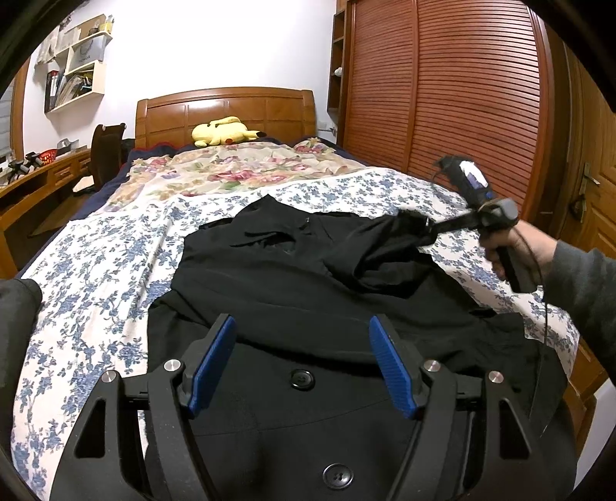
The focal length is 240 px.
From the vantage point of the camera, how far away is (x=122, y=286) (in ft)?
0.973

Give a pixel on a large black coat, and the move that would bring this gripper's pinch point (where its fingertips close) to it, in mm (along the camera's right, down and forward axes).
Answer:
(292, 285), offset (-13, -2, 191)

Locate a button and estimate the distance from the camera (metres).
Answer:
(301, 379), 0.201 metres

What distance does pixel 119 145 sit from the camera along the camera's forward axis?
97.6 cm

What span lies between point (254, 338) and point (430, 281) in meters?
0.283

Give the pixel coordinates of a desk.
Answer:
(34, 181)

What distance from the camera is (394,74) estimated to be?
0.924 m

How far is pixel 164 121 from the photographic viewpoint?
1239 millimetres

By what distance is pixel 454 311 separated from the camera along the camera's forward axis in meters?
0.286

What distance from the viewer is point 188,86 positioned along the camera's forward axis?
4.011ft

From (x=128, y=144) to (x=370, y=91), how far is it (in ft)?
5.314

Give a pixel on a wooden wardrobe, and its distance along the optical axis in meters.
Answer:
(443, 96), 0.724 meters

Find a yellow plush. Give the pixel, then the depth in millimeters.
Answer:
(223,131), 1320 millimeters

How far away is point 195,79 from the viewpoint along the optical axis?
3.985 ft

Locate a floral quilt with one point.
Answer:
(239, 170)

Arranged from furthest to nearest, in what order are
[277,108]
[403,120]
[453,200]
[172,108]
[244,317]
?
[277,108] > [172,108] > [403,120] > [453,200] > [244,317]

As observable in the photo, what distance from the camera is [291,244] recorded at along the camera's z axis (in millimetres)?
427

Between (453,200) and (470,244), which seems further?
(453,200)

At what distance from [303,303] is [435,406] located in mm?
238

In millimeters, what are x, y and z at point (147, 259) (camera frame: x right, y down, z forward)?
(-272, -2, 354)

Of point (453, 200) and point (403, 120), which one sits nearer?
point (453, 200)

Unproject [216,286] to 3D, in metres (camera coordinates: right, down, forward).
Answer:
(-0.111, 0.034, 0.294)

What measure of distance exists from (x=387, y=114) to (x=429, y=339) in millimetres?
1276
